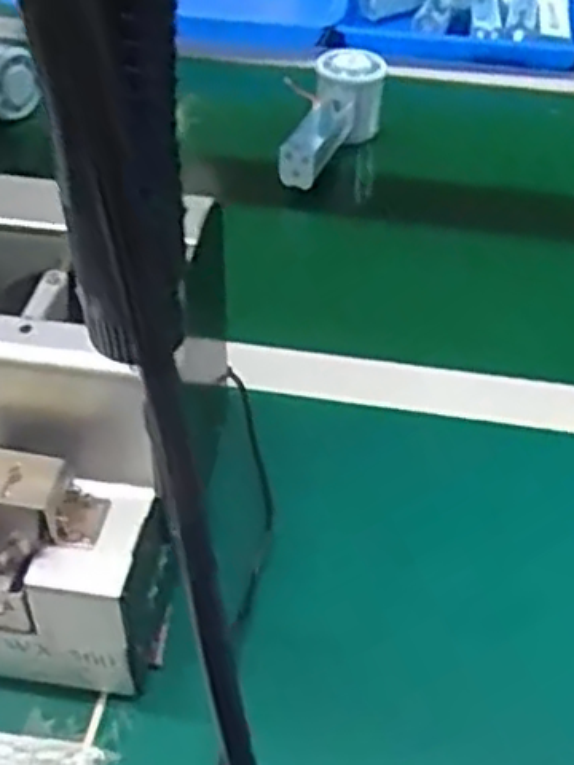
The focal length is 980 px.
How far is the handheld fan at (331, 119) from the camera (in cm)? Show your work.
Edge pixels: (377, 54), (285, 186)
Actual size ≈ 12.7 cm
Size in pixels = √((377 - 285)² + (186 - 54)²) = 161 px
Distance = focal length · actual size / size in pixels = 980 · 12.7 / 161 = 77.3 cm
